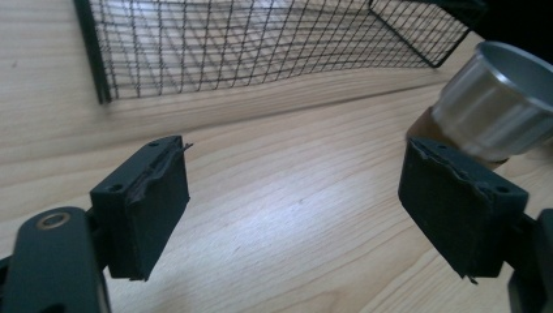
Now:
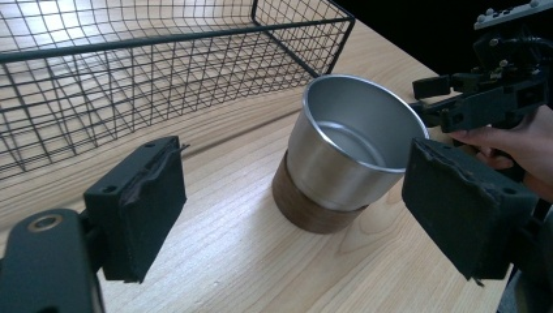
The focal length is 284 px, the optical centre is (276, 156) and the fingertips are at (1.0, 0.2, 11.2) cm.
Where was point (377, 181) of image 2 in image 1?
[533, 127]
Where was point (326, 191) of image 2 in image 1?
[479, 133]
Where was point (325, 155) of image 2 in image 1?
[494, 98]
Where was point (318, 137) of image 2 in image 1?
[495, 81]
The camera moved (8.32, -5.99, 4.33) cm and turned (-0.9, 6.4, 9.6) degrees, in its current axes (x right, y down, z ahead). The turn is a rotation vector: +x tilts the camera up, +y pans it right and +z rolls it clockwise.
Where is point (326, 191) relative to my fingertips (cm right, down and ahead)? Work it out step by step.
Same point in image 1: (479, 133)
Lens distortion: small
With the camera's turn undone = (479, 133) rotated by (0.9, -6.4, -9.6) degrees = (429, 101)
Parallax in x = 429 - 326 = 103 px
Pixels from centre = 429 - 276 = 153 px
Depth = (focal length * move right - pixels from centre * move ahead) / parallax = (284 * 8.32 - 153 * 4.33) / 103 = (2362.88 - 662.49) / 103 = 1700.39 / 103 = 16.5 cm
Right of the camera = (x - centre x) * depth / focal length = (326 - 276) * 16.5 / 284 = 2.9 cm
Down from the camera = (y - centre y) * depth / focal length = (191 - 156) * 16.5 / 284 = 2.0 cm
Offset = (right, down, depth) - fingertips = (2.9, 2.0, 16.5) - (1.0, 0.2, 11.2) = (1.9, 1.8, 5.3) cm
Between the fingers? no
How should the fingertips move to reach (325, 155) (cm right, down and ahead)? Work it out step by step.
Same point in image 1: (494, 98)
Lens distortion: small
With the camera's turn undone = (494, 98) rotated by (0.9, -6.4, -9.6) degrees = (436, 67)
Parallax in x = 436 - 325 = 111 px
Pixels from centre = 436 - 276 = 160 px
Depth = (focal length * move right - pixels from centre * move ahead) / parallax = (284 * 8.32 - 160 * 4.33) / 111 = (2362.88 - 692.8) / 111 = 1670.08 / 111 = 15.0 cm
Right of the camera = (x - centre x) * depth / focal length = (325 - 276) * 15.0 / 284 = 2.6 cm
Down from the camera = (y - centre y) * depth / focal length = (155 - 156) * 15.0 / 284 = -0.1 cm
Offset = (right, down, depth) - fingertips = (2.6, -0.1, 15.0) - (1.0, 0.2, 11.2) = (1.6, -0.3, 3.8) cm
Between the fingers? no
